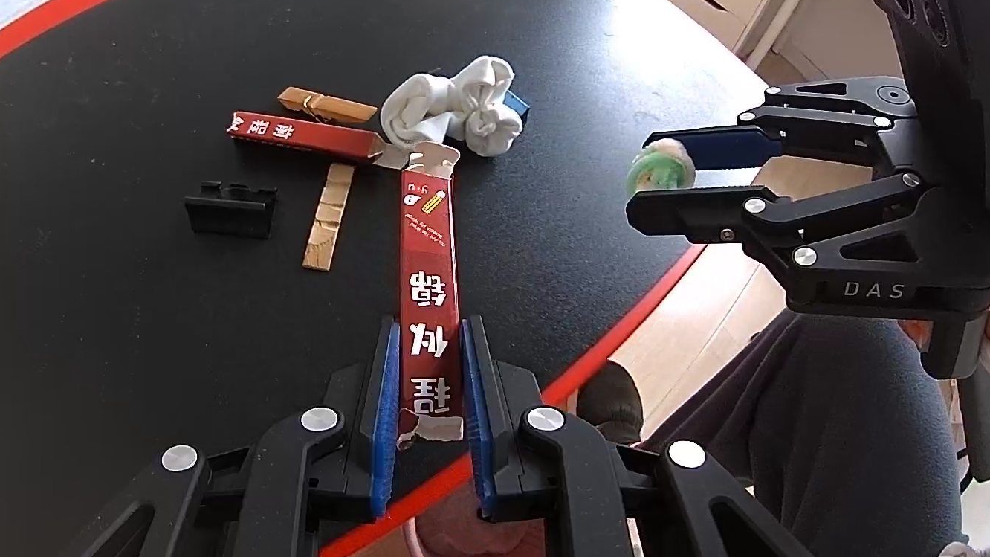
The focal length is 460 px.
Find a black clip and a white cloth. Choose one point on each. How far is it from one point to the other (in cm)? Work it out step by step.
Black clip: at (233, 208), depth ≈ 18.8 cm
White cloth: at (427, 107), depth ≈ 21.3 cm
Offset across the image ≈ 9.8 cm
Depth offset = 21.3 − 18.8 = 2.5 cm
Distance = √(offset across the image² + depth offset²) = √(9.8² + 2.5²) = 10.1 cm
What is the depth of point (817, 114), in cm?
13.0
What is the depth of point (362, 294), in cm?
19.1
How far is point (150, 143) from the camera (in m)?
0.221
